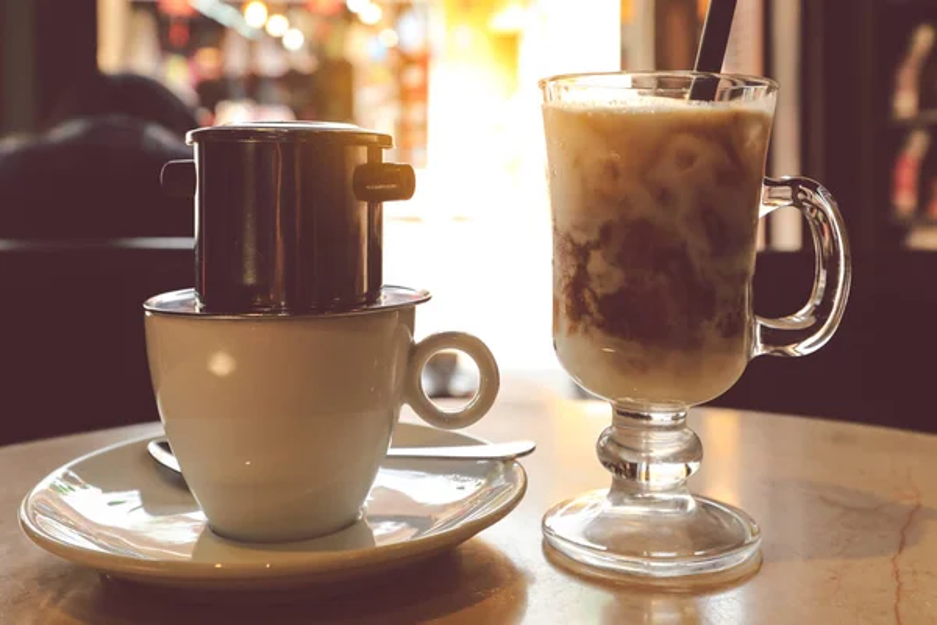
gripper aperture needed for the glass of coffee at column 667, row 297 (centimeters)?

9.3 cm

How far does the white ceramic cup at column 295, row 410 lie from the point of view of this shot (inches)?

16.8 in

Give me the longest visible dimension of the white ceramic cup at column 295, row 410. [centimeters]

9.8 cm

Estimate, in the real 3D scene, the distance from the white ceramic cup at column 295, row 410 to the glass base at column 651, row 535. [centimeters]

12.1 cm

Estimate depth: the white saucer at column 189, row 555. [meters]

0.419 m

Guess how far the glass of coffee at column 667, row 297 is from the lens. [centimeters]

46.7 cm

